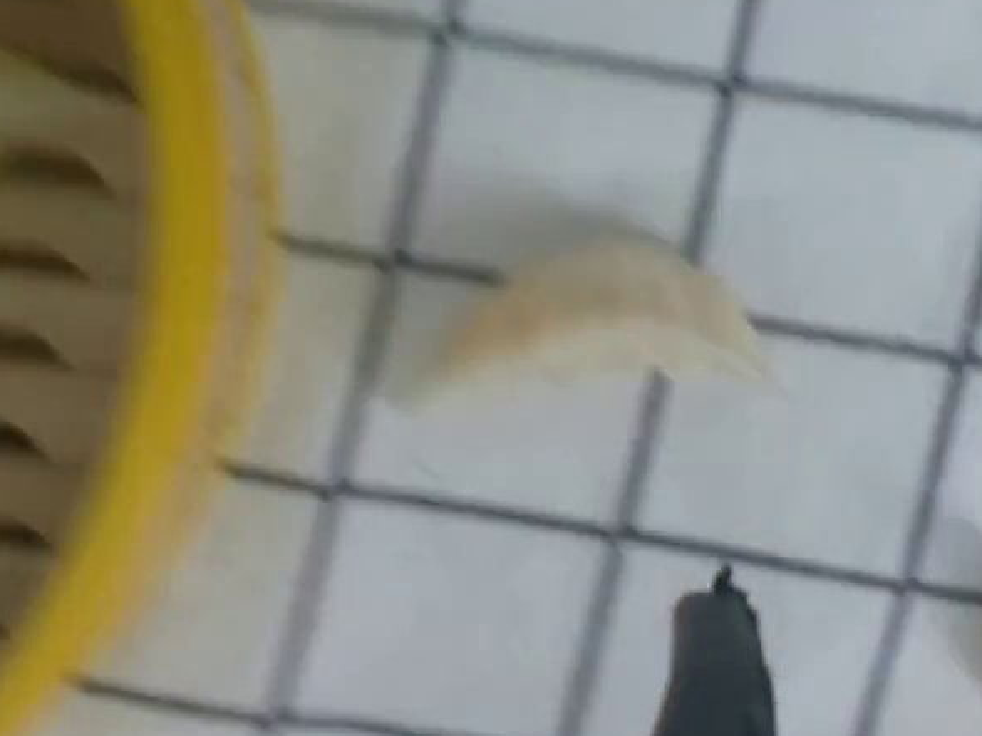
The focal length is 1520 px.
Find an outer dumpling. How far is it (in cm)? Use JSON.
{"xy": [607, 309], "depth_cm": 24.2}
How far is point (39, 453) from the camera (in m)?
0.213
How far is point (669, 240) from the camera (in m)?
0.246
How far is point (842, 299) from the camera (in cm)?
24.7
